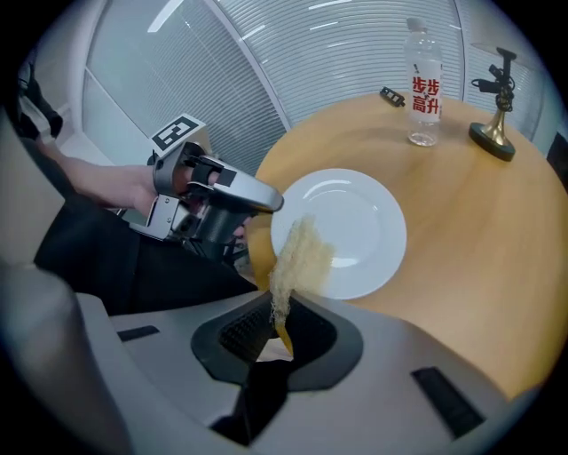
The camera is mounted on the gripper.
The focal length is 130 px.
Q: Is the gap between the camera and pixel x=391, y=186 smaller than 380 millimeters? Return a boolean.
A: True
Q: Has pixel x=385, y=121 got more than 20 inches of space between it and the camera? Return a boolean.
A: False
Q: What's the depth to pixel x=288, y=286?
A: That's 10.1 centimeters.
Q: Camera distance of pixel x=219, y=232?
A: The camera is 16.3 centimeters from pixel x=219, y=232.
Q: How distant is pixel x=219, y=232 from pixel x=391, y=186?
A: Somewhere around 24.8 centimeters.
